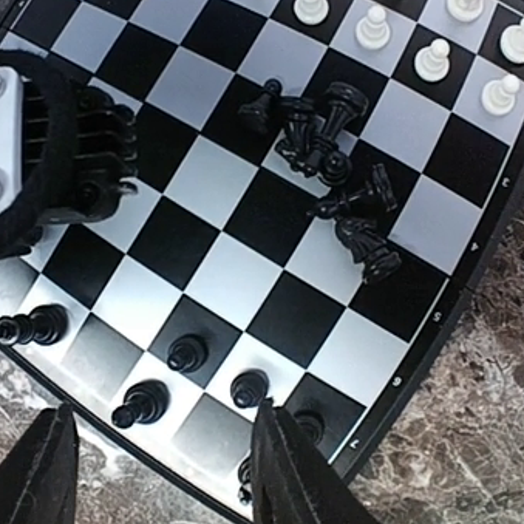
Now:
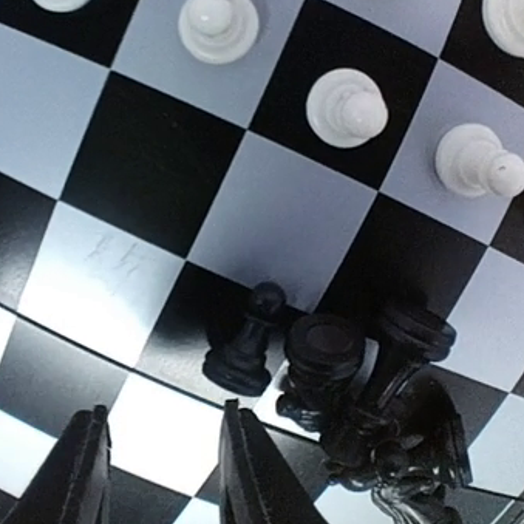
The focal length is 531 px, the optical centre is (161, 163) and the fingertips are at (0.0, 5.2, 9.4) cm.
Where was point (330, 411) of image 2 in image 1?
[305, 141]
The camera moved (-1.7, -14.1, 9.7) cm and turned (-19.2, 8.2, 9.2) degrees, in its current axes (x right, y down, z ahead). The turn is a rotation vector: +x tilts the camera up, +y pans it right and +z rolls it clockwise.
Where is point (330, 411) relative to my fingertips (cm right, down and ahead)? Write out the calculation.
Match in image 1: (305, 141)
Lens distortion: large, but it mostly cancels out here
Without the rotation = (305, 141) rotated by (19.2, -8.2, -9.2) degrees = (213, -62)
Disparity in y = -62 - 411 = -473 px
Pixels from centre = -62 - 163 = -225 px
Depth = (focal length * move down - pixels from centre * move ahead) / disparity = (531 * (-14.1) - (-225) * 9.7) / (-473) = (-7487.1 - (-2182.5)) / (-473) = -5304.6 / (-473) = 11.2 cm
Right of the camera ~ 4.0 cm
Down from the camera ~ 5.9 cm
Offset = (right, down, depth) - fingertips = (4.0, 5.9, 11.2) - (0.0, 5.2, 9.4) = (4.0, 0.7, 1.8) cm
Would closing now pinch that exact spot? maybe
